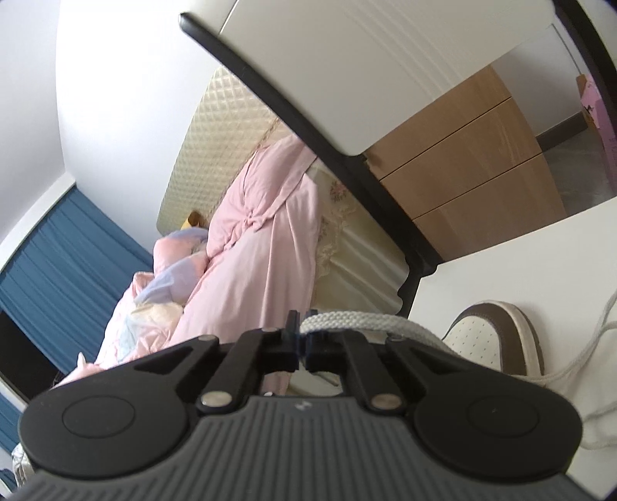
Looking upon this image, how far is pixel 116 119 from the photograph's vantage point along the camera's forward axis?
150.7 centimetres

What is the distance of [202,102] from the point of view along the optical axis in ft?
3.540

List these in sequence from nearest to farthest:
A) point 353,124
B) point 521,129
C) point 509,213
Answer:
point 353,124 → point 521,129 → point 509,213

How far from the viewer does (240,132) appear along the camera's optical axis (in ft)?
3.619

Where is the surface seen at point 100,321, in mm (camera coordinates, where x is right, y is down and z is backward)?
(-2094, 759, -2401)

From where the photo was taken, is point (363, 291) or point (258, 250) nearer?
point (258, 250)

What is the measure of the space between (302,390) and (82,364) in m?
0.566

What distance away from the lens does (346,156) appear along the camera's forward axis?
334mm

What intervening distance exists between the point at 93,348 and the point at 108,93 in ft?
7.840

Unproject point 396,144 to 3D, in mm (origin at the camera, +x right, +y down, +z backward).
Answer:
(212, -234, -592)

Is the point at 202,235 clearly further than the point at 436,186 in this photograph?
Yes

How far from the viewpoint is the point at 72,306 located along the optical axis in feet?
7.440

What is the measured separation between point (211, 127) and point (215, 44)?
3.147ft

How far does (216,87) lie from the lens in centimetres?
98.8

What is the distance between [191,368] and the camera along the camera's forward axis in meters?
0.070

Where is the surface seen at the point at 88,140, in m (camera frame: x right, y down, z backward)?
(-1.823, -0.930, -1.831)

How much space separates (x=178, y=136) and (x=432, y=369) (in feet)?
5.453

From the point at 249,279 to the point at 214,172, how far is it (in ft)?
3.093

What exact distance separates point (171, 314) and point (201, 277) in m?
0.246

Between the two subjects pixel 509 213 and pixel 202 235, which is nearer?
pixel 509 213

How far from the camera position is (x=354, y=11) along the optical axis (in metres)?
0.197

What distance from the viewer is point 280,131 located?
1.017m

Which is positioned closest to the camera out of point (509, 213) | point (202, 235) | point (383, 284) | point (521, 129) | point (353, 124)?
point (353, 124)
